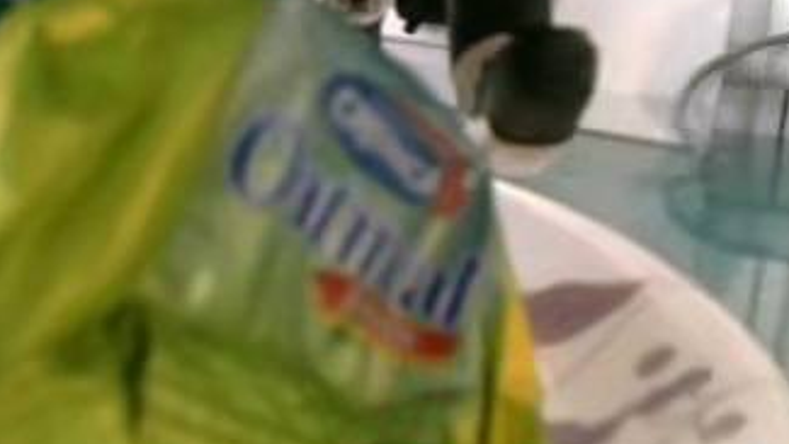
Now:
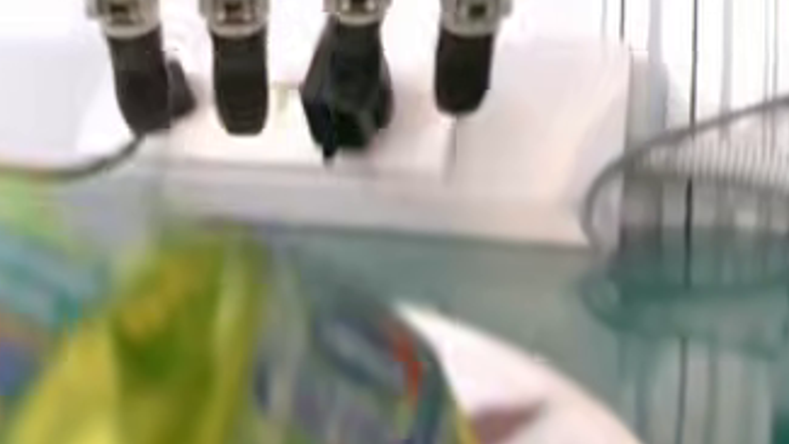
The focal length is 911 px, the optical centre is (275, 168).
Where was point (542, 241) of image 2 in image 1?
[633, 134]
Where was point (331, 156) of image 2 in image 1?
[414, 27]
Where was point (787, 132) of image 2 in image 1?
out of view
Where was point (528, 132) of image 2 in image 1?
[624, 21]
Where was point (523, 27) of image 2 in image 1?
out of view
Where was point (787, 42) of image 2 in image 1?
out of view
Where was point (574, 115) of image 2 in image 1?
[674, 8]
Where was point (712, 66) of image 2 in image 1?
out of view
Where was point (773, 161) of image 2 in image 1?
out of view
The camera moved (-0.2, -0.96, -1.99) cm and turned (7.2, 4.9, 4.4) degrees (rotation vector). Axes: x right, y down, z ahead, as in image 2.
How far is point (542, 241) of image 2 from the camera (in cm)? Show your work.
Match in image 1: (633, 134)
Lens distortion: too large to triangulate
Depth ≈ 42.1 cm
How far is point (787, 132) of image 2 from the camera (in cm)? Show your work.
Match in image 1: out of view, so can't triangulate
Depth ≈ 45.1 cm
